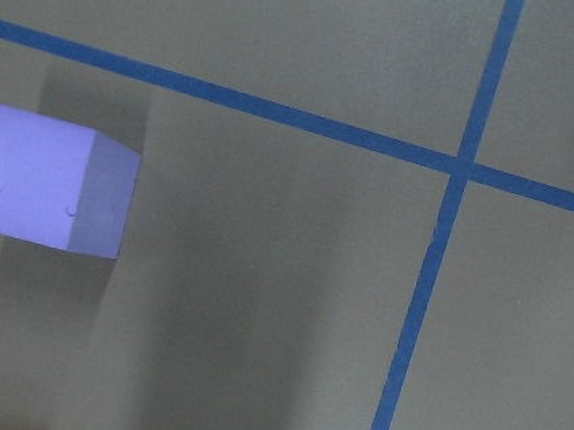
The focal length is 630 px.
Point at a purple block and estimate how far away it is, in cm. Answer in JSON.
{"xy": [46, 181], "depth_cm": 29.8}
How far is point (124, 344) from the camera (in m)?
0.359
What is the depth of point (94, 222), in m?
0.320
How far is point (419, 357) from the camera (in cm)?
35.6
